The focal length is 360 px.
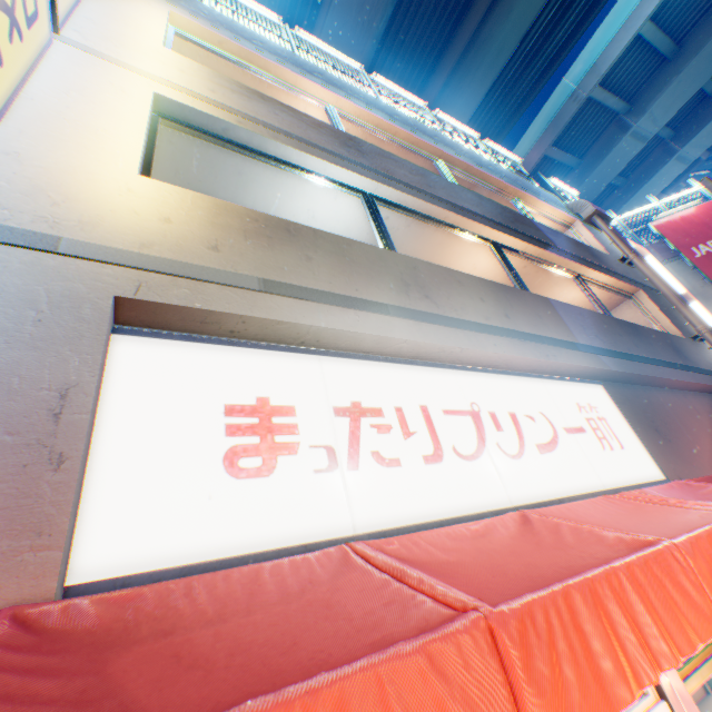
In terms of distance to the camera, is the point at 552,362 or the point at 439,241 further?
the point at 439,241

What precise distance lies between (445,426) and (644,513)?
5.01 ft

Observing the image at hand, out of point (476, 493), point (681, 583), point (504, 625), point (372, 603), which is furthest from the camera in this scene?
point (476, 493)

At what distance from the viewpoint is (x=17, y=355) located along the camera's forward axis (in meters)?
1.76

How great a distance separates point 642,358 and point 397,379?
215 inches

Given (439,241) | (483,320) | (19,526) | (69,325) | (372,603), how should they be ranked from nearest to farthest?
(372,603) < (19,526) < (69,325) < (483,320) < (439,241)

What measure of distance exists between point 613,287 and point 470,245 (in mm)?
4938

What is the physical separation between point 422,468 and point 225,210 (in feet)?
9.17

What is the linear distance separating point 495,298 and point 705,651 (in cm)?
390

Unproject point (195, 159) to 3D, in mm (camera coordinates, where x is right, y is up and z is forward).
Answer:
(-1999, 2441, 4426)

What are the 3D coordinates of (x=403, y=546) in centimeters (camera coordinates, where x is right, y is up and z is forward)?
(24, -98, 184)

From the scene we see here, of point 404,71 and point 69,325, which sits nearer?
point 69,325

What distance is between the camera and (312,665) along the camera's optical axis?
1008mm

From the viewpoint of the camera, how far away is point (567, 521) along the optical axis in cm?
216

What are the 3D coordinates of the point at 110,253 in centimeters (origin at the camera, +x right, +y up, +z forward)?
(-163, 68, 236)

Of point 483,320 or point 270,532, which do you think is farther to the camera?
point 483,320

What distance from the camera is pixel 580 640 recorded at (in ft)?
3.83

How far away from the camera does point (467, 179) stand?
8.96 metres

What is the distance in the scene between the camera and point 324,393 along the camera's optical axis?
280 cm

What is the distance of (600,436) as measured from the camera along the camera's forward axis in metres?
4.42

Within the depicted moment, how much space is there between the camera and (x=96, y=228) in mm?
2420

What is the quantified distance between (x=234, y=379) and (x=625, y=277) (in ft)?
35.7

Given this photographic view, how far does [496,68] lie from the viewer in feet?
61.3
